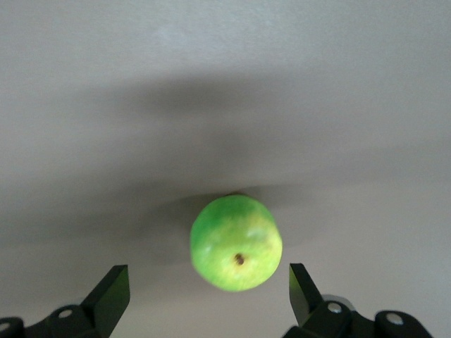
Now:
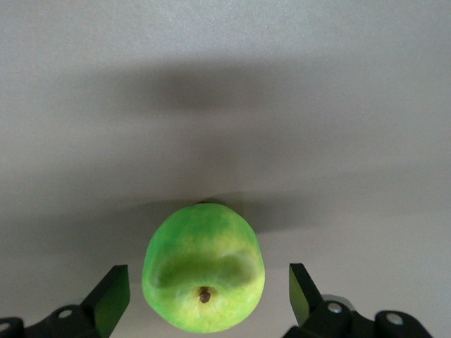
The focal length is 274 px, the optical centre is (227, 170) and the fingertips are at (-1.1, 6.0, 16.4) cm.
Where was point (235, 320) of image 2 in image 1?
[262, 278]
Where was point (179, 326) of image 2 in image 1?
[220, 285]
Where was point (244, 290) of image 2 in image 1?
[268, 255]
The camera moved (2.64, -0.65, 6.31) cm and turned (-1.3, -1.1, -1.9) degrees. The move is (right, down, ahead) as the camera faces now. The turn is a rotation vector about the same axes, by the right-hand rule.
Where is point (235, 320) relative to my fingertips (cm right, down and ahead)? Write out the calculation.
In image 1: (262, 278)
Lens distortion: small
With the camera's turn undone = (262, 278) rotated by (1.3, 1.1, 1.9) degrees = (264, 272)
Disparity in y = 272 - 320 = -48 px
Pixels from centre = 272 - 170 = 102 px
Depth = (focal length * move down - pixels from centre * move ahead) / disparity = (274 * (-0.65) - 102 * 6.31) / (-48) = (-178.1 - 643.62) / (-48) = -821.72 / (-48) = 17.1 cm
Right of the camera = (x - centre x) * depth / focal length = (235 - 227) * 17.1 / 274 = 0.5 cm
Down from the camera = (y - centre y) * depth / focal length = (320 - 170) * 17.1 / 274 = 9.4 cm
From the fingertips = (right, down, depth) - fingertips = (0.5, 9.4, 17.1) - (-1.1, 6.0, 16.4) = (1.6, 3.4, 0.7) cm
Would the fingertips close on that exact spot? no
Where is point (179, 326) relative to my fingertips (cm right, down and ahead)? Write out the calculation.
In image 1: (220, 285)
Lens distortion: small
With the camera's turn undone = (220, 285) rotated by (1.3, 1.1, 1.9) degrees = (222, 278)
Disparity in y = 278 - 326 = -48 px
Pixels from centre = 278 - 170 = 108 px
Depth = (focal length * move down - pixels from centre * move ahead) / disparity = (274 * (-0.65) - 108 * 6.31) / (-48) = (-178.1 - 681.48) / (-48) = -859.58 / (-48) = 17.9 cm
Right of the camera = (x - centre x) * depth / focal length = (179 - 227) * 17.9 / 274 = -3.1 cm
Down from the camera = (y - centre y) * depth / focal length = (326 - 170) * 17.9 / 274 = 10.2 cm
From the fingertips = (right, down, depth) - fingertips = (-3.1, 10.2, 17.9) - (-1.1, 6.0, 16.4) = (-2.0, 4.2, 1.5) cm
Would the fingertips close on that exact spot? no
